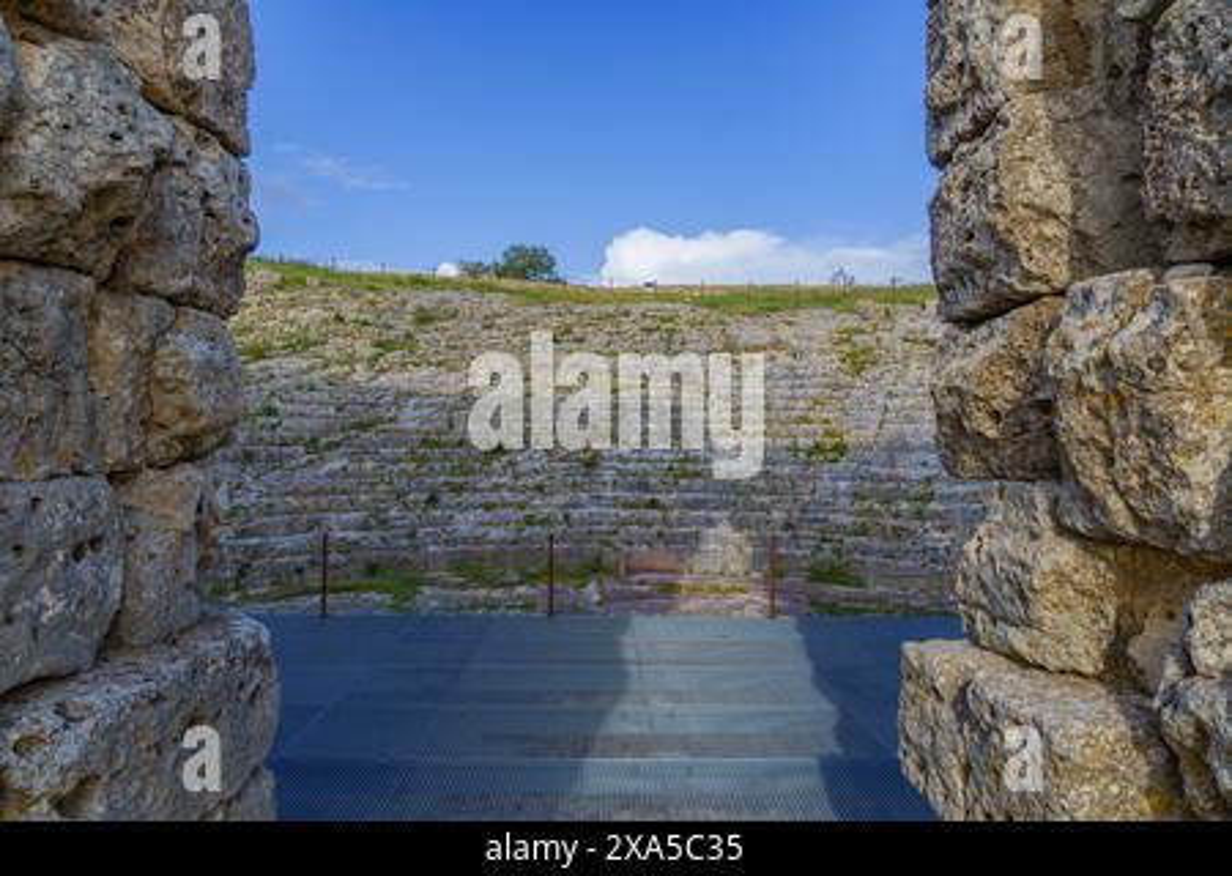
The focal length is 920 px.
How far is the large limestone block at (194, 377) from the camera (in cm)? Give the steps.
Opposite edges: (199, 310), (189, 460)
True size ≈ 35.8 cm
Apparent size = √((199 - 189)² + (460 - 310)²) = 150 px
Depth = focal length × true size / apparent size = 920 × 35.8 / 150 = 219.6 cm
